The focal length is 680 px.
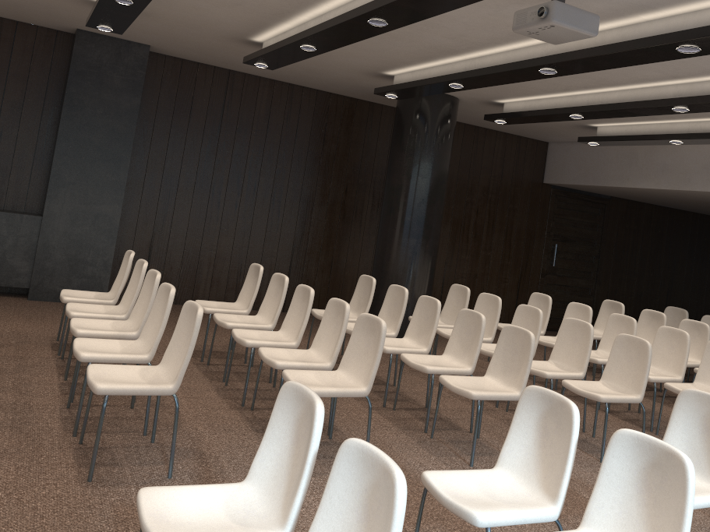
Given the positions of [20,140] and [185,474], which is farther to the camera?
[20,140]

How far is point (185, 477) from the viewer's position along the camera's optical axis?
13.0ft

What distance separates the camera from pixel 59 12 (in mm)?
6841

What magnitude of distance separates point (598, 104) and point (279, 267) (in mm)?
4758

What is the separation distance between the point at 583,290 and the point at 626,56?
8.06m

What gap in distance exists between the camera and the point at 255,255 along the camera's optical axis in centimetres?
937

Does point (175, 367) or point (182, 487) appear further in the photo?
point (175, 367)

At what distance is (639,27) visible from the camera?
4.56 metres

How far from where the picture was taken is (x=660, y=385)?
27.1ft

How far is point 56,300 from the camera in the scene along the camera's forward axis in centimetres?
797

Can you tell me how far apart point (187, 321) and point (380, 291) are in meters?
4.60

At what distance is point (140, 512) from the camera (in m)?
2.49

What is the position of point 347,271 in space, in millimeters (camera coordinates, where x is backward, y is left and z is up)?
(-10030, 113, -68)

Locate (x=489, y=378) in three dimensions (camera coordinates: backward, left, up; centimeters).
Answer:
(-532, -101, -82)

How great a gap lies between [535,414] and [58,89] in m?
6.95

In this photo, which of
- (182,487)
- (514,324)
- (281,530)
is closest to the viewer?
(281,530)

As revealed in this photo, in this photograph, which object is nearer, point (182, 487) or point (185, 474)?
point (182, 487)

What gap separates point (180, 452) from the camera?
14.0 feet

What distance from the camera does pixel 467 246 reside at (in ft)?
35.8

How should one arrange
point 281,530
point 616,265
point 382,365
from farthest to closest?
point 616,265 > point 382,365 > point 281,530

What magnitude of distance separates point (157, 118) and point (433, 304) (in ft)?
14.9

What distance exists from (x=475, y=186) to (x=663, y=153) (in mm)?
2788

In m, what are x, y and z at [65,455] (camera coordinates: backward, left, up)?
(-3.98, 1.60, -1.03)
